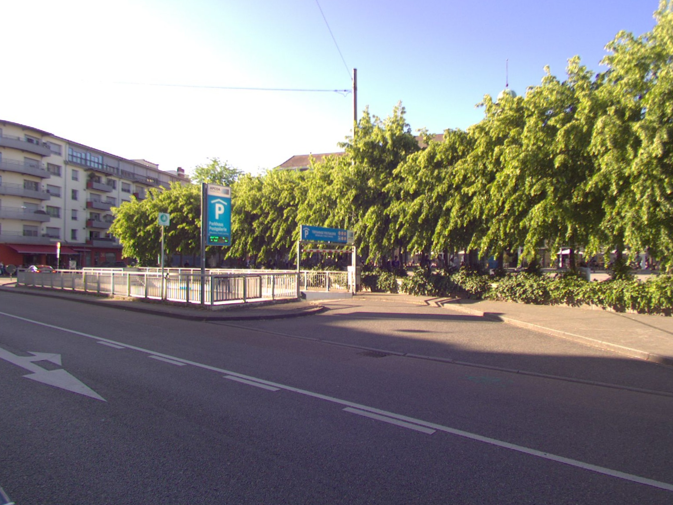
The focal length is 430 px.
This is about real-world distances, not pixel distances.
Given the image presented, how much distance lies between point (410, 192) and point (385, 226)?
2.61 meters

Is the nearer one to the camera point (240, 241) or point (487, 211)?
point (487, 211)

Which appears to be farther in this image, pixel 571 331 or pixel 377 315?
pixel 377 315

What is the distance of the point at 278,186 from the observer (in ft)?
90.1

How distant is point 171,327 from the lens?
34.1 ft

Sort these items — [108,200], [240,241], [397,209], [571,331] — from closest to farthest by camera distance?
1. [571,331]
2. [397,209]
3. [240,241]
4. [108,200]

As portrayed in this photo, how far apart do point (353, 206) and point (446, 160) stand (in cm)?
478

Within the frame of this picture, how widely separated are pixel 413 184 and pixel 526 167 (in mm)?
4682

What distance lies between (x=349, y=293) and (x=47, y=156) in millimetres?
52710

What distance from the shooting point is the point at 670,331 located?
31.1 feet

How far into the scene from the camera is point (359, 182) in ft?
67.1

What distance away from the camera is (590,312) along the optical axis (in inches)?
498

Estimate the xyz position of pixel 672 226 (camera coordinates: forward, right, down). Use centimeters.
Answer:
(1132, 840, -62)

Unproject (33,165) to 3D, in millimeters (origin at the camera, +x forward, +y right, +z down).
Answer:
(54052, -39395, -11019)

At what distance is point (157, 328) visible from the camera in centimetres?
1036

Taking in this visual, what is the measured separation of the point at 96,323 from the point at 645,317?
14178 mm

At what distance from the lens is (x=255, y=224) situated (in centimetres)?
2757

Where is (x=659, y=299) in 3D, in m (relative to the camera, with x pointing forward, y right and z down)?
(11.89, 8.51, 1.21)

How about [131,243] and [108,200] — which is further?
[108,200]

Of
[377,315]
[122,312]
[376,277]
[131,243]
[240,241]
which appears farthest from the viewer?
[131,243]

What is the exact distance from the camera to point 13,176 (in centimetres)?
5136

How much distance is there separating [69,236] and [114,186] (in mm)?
12453

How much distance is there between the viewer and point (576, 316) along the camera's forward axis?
38.4 ft
